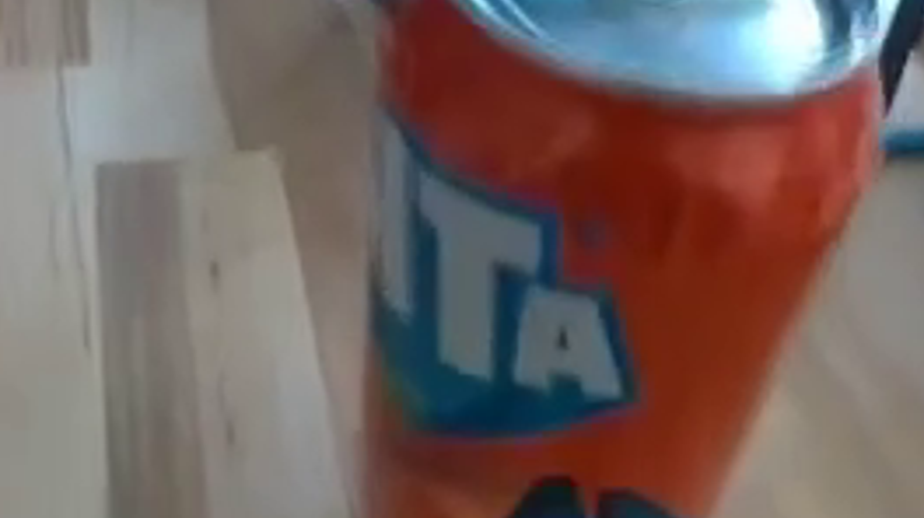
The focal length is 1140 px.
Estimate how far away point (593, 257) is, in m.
0.127
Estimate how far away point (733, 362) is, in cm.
14.1
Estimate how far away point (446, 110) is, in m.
0.127
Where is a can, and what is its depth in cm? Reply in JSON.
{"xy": [631, 85], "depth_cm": 11.6}
